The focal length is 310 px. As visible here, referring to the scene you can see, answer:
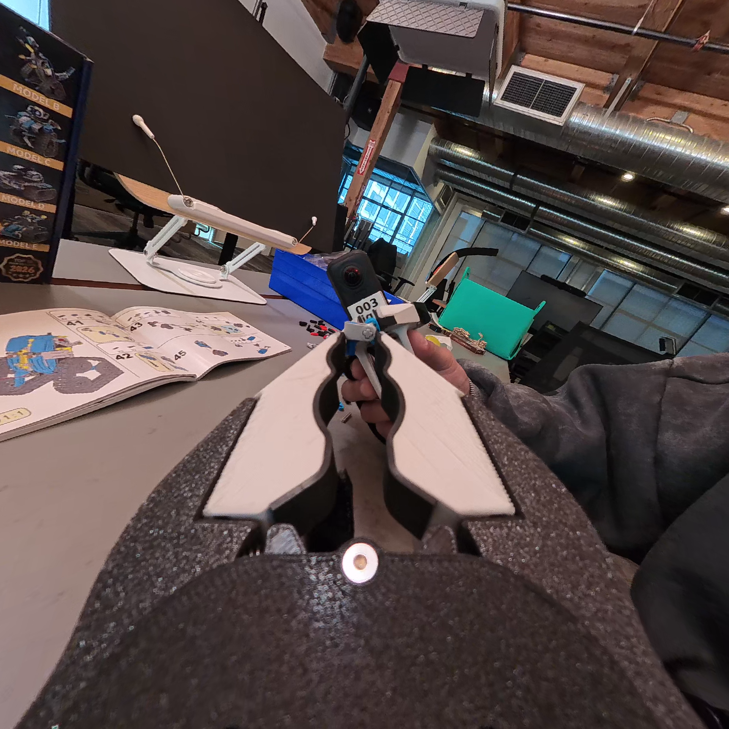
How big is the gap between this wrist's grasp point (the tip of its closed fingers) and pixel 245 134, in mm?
488

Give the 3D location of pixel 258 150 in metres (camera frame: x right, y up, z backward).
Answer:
(-0.168, 0.338, -0.484)

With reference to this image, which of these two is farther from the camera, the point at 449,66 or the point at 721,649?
the point at 449,66

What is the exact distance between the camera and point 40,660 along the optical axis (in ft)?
0.377

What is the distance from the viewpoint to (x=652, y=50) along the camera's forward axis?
246.7cm

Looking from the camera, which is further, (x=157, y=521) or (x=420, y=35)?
(x=420, y=35)

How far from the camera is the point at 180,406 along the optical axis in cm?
26.3

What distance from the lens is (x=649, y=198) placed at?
4.052 m

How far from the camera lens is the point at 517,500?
6.5 cm

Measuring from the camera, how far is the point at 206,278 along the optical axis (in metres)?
0.565

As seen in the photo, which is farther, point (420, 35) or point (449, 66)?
point (449, 66)

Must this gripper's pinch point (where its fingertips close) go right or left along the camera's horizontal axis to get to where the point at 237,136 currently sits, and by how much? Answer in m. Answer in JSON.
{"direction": "left", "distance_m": 0.188}

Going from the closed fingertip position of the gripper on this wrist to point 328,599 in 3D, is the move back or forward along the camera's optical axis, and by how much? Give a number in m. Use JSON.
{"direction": "back", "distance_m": 0.106}

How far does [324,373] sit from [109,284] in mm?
456

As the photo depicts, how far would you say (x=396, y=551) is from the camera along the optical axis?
22.8cm

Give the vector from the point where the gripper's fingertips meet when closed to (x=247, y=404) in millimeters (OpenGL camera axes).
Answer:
(-35, -27, 60)

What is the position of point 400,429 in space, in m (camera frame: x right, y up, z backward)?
(0.010, -0.018, -0.083)

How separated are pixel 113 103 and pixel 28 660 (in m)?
0.478

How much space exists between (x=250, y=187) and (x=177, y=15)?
0.187 metres

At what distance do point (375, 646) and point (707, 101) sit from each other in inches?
192.94

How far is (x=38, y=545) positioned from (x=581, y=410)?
457 mm

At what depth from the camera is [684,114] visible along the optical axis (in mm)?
2911

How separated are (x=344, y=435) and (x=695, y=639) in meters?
0.343

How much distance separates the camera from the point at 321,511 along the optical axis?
7.4 centimetres

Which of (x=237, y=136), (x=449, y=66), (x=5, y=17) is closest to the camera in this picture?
(x=5, y=17)

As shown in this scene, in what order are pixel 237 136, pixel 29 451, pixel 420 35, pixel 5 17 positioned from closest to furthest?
pixel 29 451, pixel 5 17, pixel 237 136, pixel 420 35

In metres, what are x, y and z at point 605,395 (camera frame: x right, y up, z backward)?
(0.273, -0.035, -0.347)
